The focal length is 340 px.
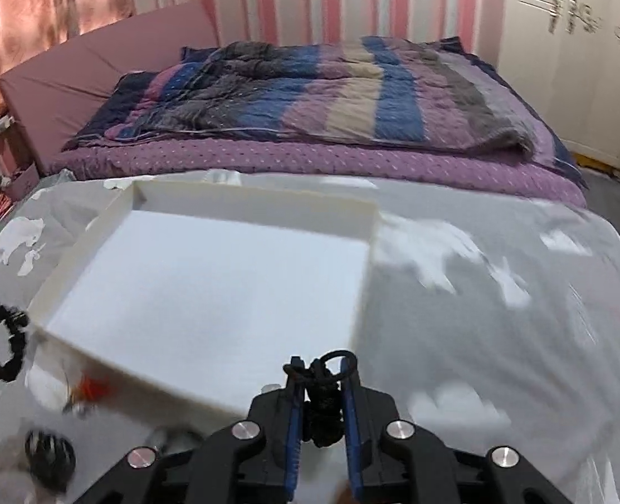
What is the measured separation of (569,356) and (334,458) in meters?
0.229

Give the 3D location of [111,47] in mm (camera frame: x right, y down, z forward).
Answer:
(-1149, -1204, 1486)

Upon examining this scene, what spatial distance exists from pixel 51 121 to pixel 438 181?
66.03 inches

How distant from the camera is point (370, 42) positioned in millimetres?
2119

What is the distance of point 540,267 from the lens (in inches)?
12.38

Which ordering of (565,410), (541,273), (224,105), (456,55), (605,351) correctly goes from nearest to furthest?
1. (565,410)
2. (605,351)
3. (541,273)
4. (224,105)
5. (456,55)

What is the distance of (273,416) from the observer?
0.268 feet

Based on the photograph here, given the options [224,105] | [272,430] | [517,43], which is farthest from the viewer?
[517,43]

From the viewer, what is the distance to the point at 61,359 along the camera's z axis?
26.3cm

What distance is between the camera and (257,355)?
0.880 ft

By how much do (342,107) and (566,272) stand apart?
1.018m

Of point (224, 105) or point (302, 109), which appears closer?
point (302, 109)

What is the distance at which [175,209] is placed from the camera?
0.413m

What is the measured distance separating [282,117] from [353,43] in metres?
1.506

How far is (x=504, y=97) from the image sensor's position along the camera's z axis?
1287 millimetres

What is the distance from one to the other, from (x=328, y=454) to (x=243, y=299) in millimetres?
159

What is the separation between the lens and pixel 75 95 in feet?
4.295

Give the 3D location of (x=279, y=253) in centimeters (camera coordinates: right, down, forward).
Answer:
(-3.1, 0.2, 34.9)

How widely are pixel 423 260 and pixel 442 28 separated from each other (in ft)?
8.806

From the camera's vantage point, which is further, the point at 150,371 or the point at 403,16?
the point at 403,16

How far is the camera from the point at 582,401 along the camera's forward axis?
8.08 inches

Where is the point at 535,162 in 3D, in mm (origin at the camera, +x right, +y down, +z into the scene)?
(742, -310, 935)
